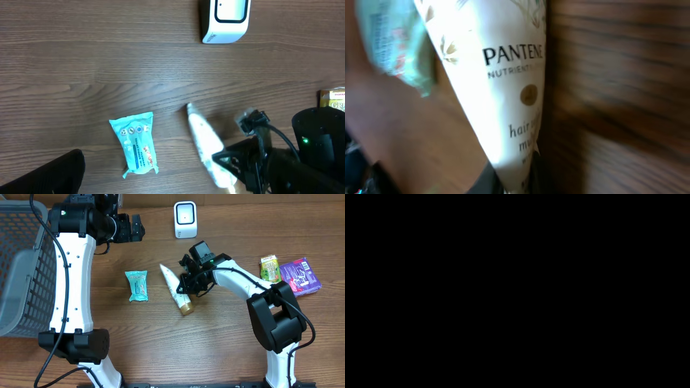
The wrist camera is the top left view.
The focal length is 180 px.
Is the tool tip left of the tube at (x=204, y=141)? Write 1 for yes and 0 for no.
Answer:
1
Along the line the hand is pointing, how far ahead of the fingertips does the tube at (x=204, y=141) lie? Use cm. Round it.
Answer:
22 cm
